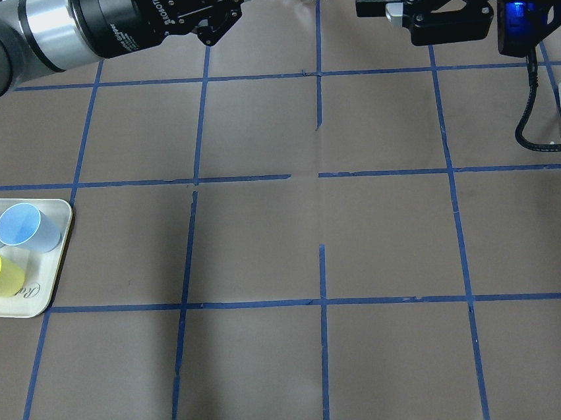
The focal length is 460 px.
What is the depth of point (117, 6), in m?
0.41
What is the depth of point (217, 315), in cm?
78.4
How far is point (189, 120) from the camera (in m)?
0.95
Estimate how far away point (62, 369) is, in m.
0.77
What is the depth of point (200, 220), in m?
0.86
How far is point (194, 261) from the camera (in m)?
0.83
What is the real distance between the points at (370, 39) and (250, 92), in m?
0.29
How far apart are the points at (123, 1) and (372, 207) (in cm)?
56.3
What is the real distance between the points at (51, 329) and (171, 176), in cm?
33.5
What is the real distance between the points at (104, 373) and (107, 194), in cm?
32.6
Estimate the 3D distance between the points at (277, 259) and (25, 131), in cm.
60.7
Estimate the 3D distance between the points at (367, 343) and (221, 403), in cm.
25.0
